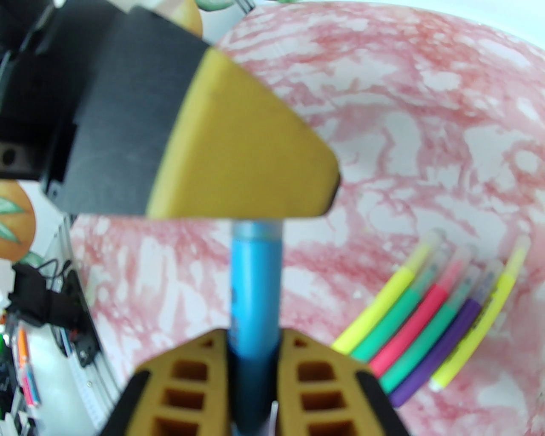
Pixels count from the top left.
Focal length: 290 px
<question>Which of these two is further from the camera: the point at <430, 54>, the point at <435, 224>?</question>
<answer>The point at <430, 54> is deeper.</answer>
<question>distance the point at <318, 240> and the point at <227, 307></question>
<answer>Around 10.7 centimeters.</answer>
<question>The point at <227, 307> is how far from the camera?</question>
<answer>About 25.9 centimeters.</answer>
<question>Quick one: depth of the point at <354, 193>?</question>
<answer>24.4 centimeters.</answer>
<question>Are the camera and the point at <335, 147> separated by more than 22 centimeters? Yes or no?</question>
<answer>yes</answer>
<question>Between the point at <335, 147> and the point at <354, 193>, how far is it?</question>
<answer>5.8 centimeters or so.</answer>
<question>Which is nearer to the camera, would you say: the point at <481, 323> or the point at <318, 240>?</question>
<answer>The point at <481, 323> is nearer the lens.</answer>
